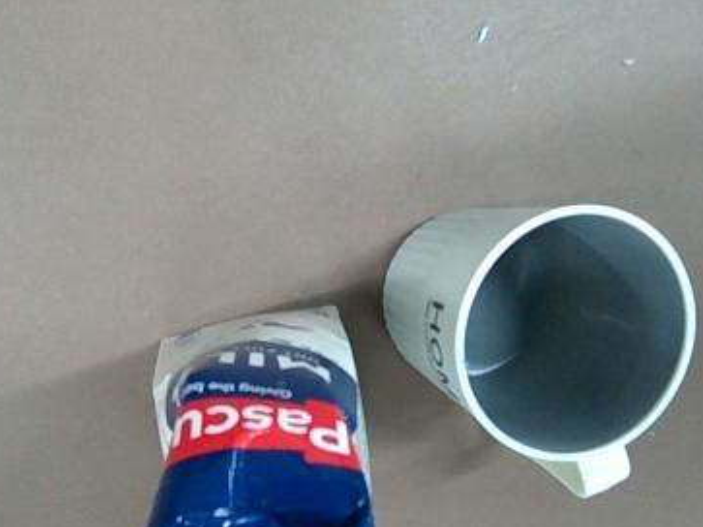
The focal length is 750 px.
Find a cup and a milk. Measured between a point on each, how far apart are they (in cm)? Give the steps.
Cup: pixel (564, 343), depth ~ 31.6 cm
Milk: pixel (254, 419), depth ~ 16.4 cm
Gap across the image ~ 12.4 cm
Depth gap = 31.6 - 16.4 = 15.2 cm
Distance = sqrt(gap across the image**2 + depth gap**2) = sqrt(12.4**2 + 15.2**2) = 19.6 cm
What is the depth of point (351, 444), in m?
0.167
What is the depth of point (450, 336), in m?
0.240
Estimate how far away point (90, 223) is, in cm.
30.3
